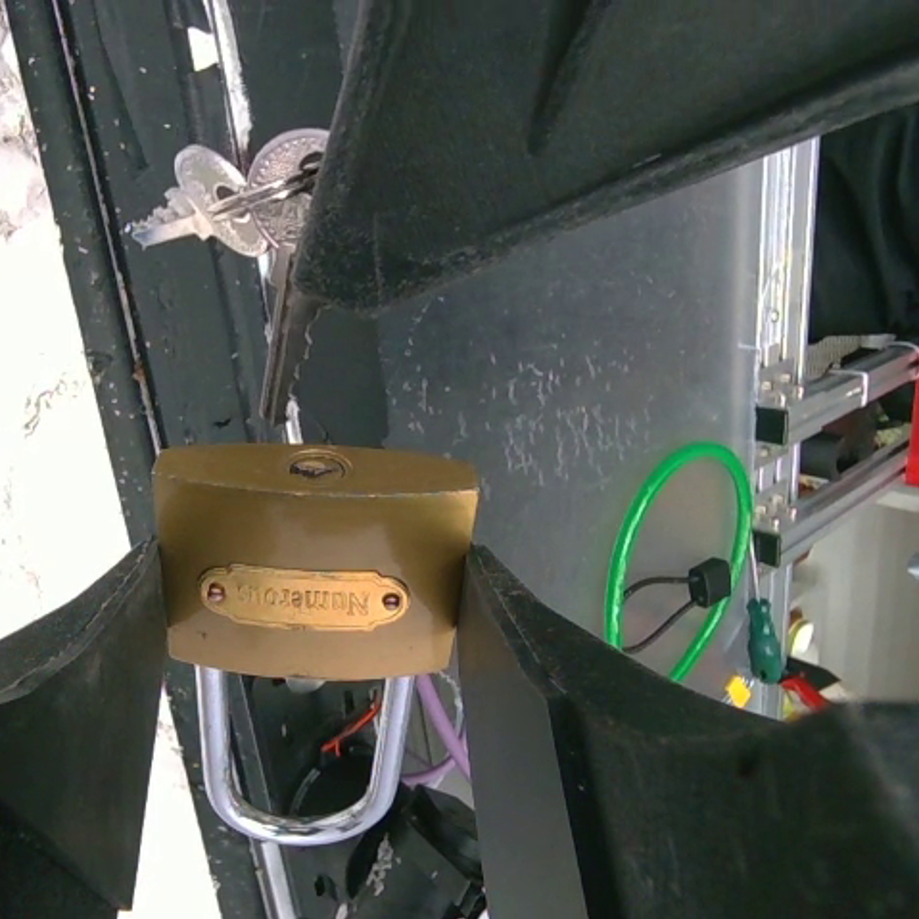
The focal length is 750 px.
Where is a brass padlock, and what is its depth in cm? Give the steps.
Pixel: (311, 561)
Endpoints: (309, 677), (316, 448)
Apparent size = sqrt((316 - 309)^2 + (677 - 448)^2) = 229 px
Real size ≈ 4.4 cm
Distance from the camera = focal length * real size / apparent size = 750 * 4.4 / 229 = 14.4 cm
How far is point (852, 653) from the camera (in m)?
2.20
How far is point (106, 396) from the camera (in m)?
0.33
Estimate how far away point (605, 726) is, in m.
0.06
